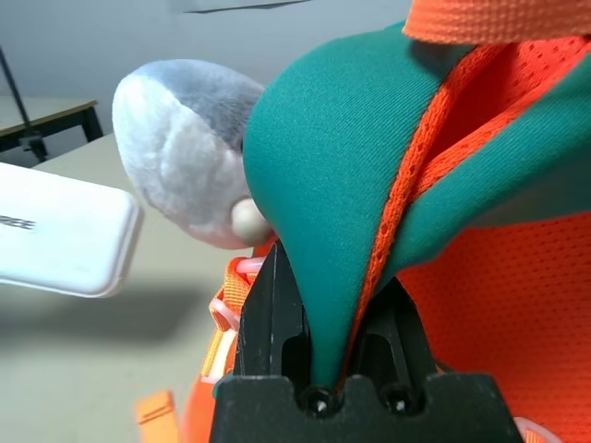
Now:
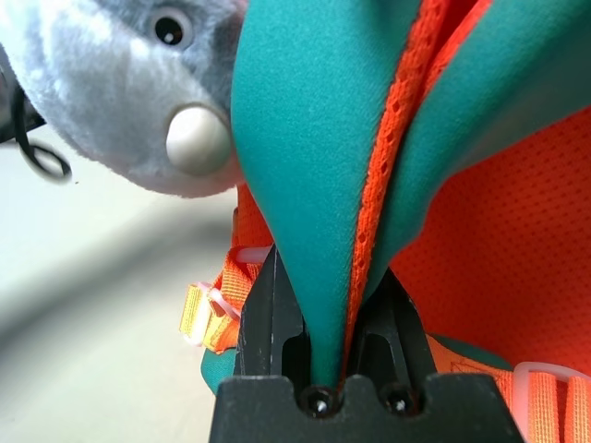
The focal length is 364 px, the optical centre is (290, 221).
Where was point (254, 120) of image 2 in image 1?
moved
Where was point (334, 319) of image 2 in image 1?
moved
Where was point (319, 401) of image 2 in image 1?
on the gripper
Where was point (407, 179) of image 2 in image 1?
moved
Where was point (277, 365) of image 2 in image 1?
on the gripper
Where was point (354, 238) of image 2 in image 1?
moved
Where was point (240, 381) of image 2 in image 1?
on the gripper
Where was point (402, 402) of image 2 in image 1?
on the gripper
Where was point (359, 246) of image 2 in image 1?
moved
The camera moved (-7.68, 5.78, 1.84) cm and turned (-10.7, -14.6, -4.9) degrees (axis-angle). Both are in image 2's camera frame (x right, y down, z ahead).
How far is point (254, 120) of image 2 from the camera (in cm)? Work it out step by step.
In image 1: it moved, so can't triangulate
Depth ≈ 7.7 cm
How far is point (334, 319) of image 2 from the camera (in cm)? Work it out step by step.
In image 1: it moved, so can't triangulate
Depth ≈ 8.2 cm
